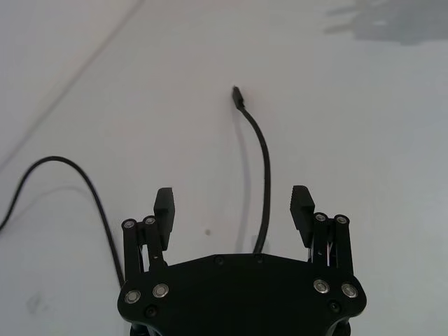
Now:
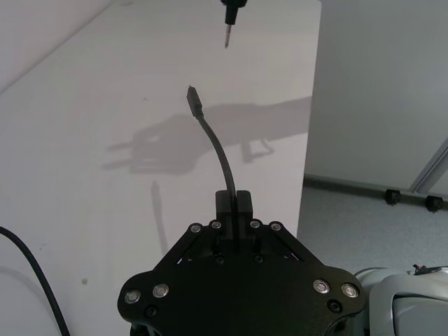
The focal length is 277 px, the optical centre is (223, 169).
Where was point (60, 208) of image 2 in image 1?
[181, 150]
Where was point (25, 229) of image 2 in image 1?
[151, 170]
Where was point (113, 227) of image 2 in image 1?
[235, 175]
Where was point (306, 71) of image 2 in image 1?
out of view
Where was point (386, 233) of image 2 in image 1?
out of view
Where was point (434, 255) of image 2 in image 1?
out of view
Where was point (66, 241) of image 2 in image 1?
[189, 186]
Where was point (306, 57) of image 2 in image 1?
out of view
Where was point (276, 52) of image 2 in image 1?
out of view
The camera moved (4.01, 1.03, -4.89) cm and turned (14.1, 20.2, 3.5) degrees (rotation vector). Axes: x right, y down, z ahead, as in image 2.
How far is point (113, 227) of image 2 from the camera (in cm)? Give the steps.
Same point in image 1: (235, 175)
Lens distortion: small
Without the rotation = (235, 175) rotated by (-14.1, -20.2, -3.5) degrees = (135, 250)
Parallax in y = 250 − 227 = 23 px
Pixels from centre = 250 − 169 = 81 px
Depth = (focal length × move down − pixels from centre × move ahead) ÷ parallax = (277 × 1.03 − 81 × (-4.89)) ÷ 23 = (285.31 − (-396.09)) ÷ 23 = 681.4 ÷ 23 = 29.6 cm
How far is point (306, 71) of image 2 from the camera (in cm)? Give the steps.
Same point in image 1: out of view, so can't triangulate
Depth by eye ≈ 39.0 cm
